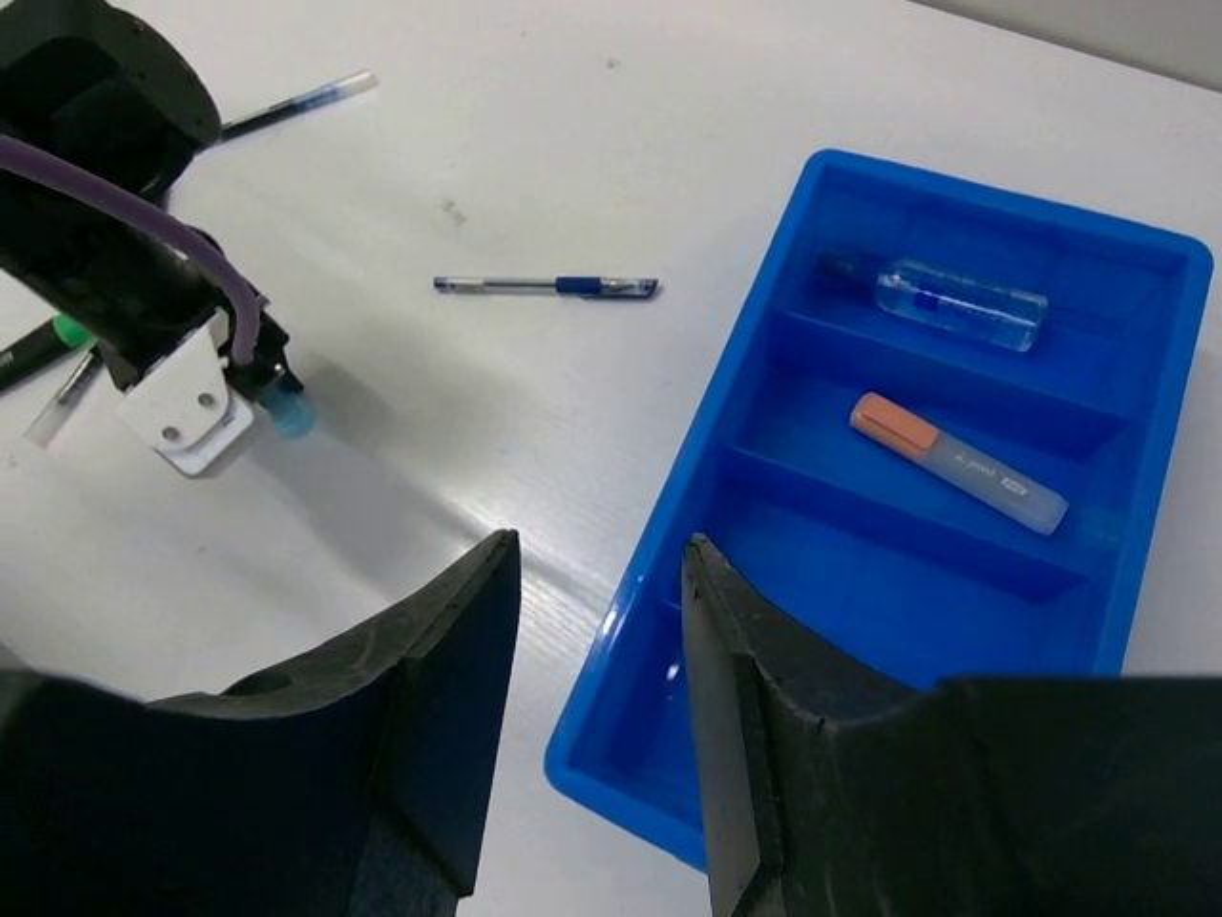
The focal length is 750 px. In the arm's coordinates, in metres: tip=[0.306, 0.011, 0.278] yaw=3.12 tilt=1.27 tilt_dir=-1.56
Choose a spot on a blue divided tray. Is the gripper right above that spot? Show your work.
Blue divided tray: pixel (902, 568)
Going straight down, the gripper lands at: (672, 683)
Gap right in the image: about 0.122 m
Gap up in the image: about 0.057 m
Image right, in the arm's axes = (cos(yaw), sin(yaw)) = (cos(3.12), sin(3.12)) = (-1.000, 0.022)
Image up, in the arm's axes = (-sin(yaw), cos(yaw)) = (-0.022, -1.000)
Move = gap right * image right + gap up * image up = 0.122 * (-1.000, 0.022) + 0.057 * (-0.022, -1.000) = (-0.123, -0.054) m
Target = tip + move = (0.306, 0.011) + (-0.123, -0.054) = (0.183, -0.043) m
Length of the move = sqrt((-0.123)^2 + (-0.054)^2) = 0.134 m
Lined up (within 0.02 m)? 0.134 >= 0.02, so no
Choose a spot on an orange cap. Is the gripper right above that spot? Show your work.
Orange cap: pixel (881, 419)
Going straight down, the gripper lands at: (672, 683)
Gap right in the image: about 0.116 m
Gap up in the image: about 0.134 m
Image right, in the arm's axes = (cos(yaw), sin(yaw)) = (cos(3.12), sin(3.12)) = (-1.000, 0.022)
Image up, in the arm's axes = (-sin(yaw), cos(yaw)) = (-0.022, -1.000)
Move = gap right * image right + gap up * image up = 0.116 * (-1.000, 0.022) + 0.134 * (-0.022, -1.000) = (-0.119, -0.131) m
Target = tip + move = (0.306, 0.011) + (-0.119, -0.131) = (0.187, -0.120) m
Length of the move = sqrt((-0.119)^2 + (-0.131)^2) = 0.177 m
Lined up (within 0.02 m)? 0.177 >= 0.02, so no
